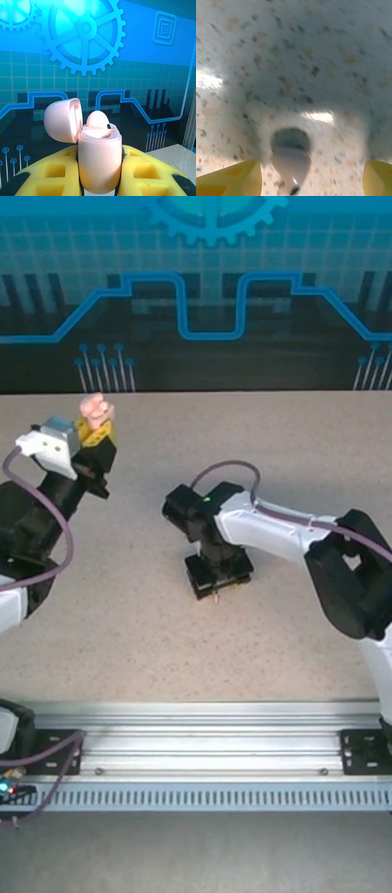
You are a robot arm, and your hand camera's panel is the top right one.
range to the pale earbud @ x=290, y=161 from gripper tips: 1.0 centimetres.
